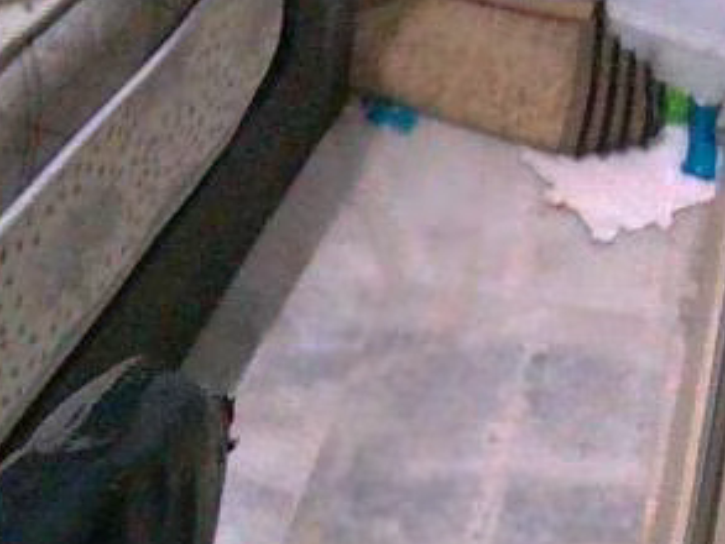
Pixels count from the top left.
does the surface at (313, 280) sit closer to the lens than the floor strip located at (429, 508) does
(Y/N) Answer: N
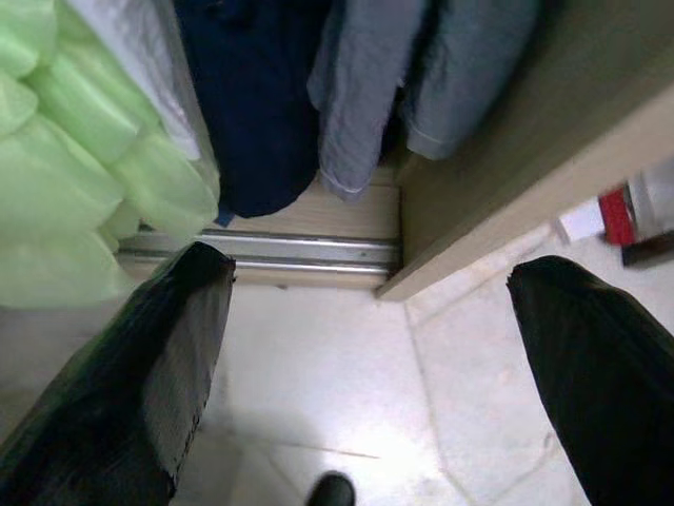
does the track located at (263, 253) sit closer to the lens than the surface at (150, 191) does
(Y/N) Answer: N
